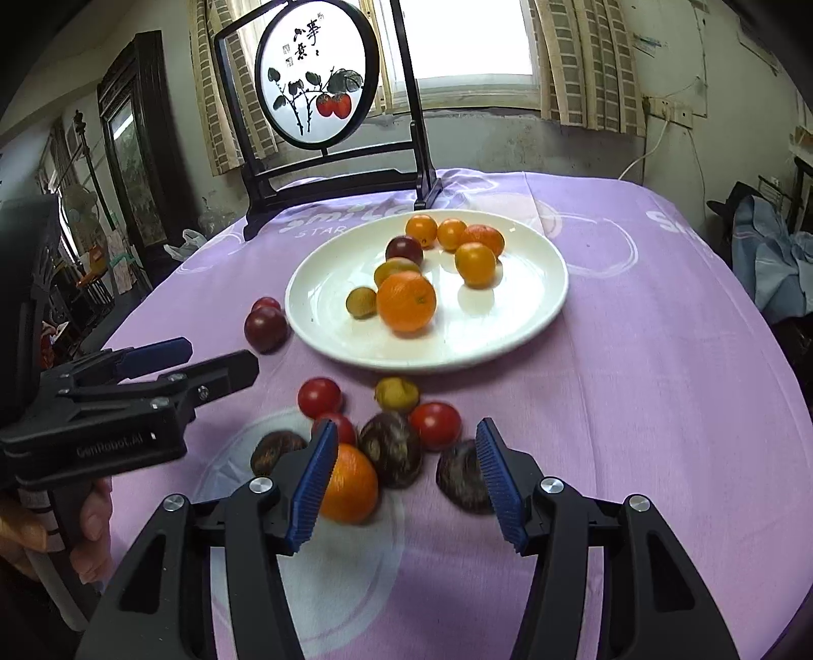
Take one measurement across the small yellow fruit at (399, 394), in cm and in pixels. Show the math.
Real span ~ 2.9 cm
Endpoints: (374, 390), (419, 398)
Span in the image = sqrt((419 - 374)**2 + (398 - 390)**2) = 46 px
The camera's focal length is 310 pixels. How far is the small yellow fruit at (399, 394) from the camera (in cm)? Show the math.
Distance = focal length * real span / span in the image = 310 * 2.9 / 46 = 19.5 cm
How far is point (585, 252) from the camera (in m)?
0.298
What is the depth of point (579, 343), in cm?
21.6
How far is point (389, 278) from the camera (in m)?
0.233
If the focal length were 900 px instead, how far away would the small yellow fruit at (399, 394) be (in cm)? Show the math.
Distance = focal length * real span / span in the image = 900 * 2.9 / 46 = 56.7 cm
